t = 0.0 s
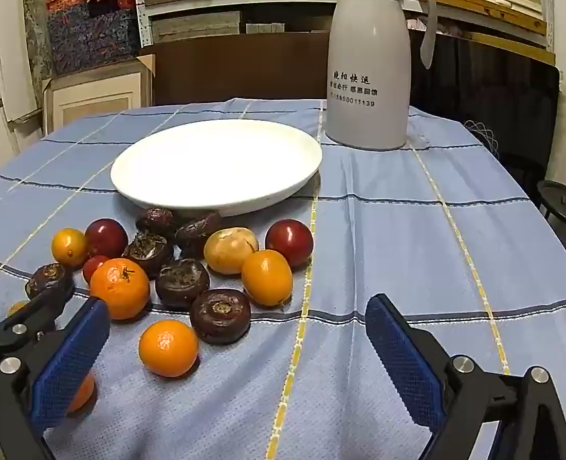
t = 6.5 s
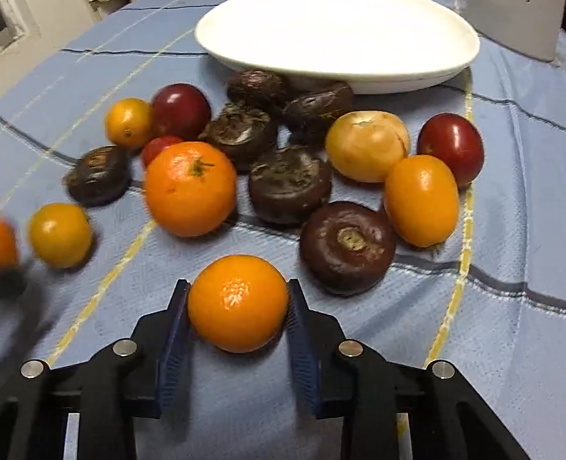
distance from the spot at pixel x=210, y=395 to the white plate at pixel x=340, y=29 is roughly 32.0 centimeters
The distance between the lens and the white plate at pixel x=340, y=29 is 26.8 centimeters.
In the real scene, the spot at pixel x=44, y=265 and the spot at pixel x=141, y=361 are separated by 13.1 centimeters, point to point.
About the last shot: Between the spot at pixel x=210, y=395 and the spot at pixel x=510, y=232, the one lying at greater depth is the spot at pixel x=510, y=232.
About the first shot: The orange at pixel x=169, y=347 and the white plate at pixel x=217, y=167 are 27.7 centimeters apart.
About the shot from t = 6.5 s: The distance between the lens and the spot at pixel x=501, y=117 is 18.8 centimeters.
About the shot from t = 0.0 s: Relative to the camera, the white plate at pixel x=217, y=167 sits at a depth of 39.6 centimeters.
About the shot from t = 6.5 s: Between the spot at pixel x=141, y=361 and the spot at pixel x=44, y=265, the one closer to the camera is the spot at pixel x=141, y=361.
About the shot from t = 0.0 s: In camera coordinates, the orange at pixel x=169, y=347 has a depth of 16.3 centimeters.
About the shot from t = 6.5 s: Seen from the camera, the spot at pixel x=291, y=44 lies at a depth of 25.3 centimeters.
